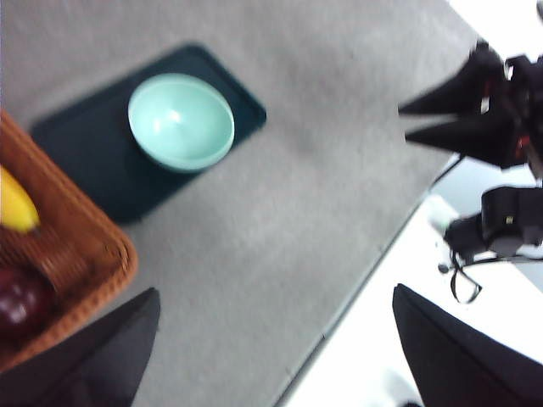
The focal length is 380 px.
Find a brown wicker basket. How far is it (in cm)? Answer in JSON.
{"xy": [80, 250], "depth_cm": 40.2}
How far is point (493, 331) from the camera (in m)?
0.575
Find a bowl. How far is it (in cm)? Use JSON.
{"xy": [180, 116], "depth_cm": 51.0}
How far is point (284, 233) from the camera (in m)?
0.511
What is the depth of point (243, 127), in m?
0.548
